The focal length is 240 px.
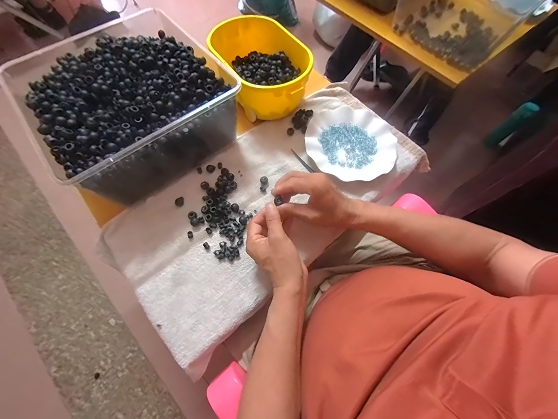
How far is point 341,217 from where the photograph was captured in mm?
368

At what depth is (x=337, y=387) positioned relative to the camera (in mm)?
270

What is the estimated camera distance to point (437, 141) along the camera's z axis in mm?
1254

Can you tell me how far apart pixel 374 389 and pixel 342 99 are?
0.556 m

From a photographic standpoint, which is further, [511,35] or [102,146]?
[511,35]

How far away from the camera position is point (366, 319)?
294mm

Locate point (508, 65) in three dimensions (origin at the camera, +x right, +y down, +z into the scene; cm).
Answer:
(125.8, -79.0, 131.6)

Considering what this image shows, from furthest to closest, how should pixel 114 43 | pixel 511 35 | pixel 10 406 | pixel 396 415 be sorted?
pixel 511 35, pixel 10 406, pixel 114 43, pixel 396 415

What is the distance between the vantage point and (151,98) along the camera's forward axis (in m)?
0.403

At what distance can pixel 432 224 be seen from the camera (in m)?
0.366

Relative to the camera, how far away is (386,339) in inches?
10.65

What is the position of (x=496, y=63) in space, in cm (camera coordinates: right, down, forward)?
(122.0, -82.0, 134.3)

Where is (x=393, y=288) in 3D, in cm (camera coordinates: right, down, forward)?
(14.9, 10.4, 31.4)

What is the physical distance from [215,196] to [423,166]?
460 millimetres

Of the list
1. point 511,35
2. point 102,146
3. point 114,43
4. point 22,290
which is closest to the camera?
point 102,146

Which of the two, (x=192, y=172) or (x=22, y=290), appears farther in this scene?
(x=22, y=290)

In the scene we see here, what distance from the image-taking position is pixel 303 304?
33.8 centimetres

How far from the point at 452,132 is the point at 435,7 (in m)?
0.633

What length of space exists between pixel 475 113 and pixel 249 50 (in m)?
1.166

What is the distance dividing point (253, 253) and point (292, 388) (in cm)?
17.7

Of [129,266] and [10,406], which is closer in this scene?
[129,266]

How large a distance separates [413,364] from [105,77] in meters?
0.622

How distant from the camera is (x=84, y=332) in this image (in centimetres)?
81.1
